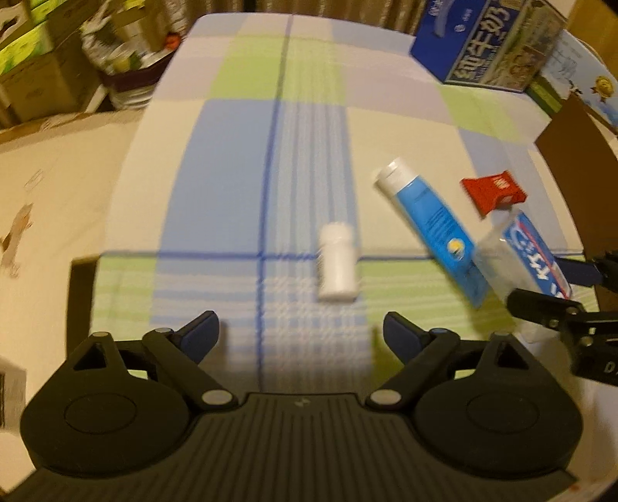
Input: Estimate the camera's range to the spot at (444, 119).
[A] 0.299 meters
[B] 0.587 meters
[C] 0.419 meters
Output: A
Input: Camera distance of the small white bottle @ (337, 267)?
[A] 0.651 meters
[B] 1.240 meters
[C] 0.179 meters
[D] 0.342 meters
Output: C
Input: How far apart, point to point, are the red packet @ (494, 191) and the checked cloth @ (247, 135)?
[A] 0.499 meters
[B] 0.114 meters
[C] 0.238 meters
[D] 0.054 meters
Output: C
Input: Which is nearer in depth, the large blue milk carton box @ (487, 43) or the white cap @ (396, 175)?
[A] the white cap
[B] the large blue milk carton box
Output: A
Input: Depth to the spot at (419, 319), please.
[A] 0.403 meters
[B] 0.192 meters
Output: B
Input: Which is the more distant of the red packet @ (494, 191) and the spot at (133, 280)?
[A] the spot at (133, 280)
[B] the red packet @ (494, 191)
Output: B
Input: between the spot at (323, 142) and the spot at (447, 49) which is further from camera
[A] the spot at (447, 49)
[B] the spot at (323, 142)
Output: A
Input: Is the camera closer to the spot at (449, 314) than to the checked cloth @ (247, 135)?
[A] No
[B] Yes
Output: B
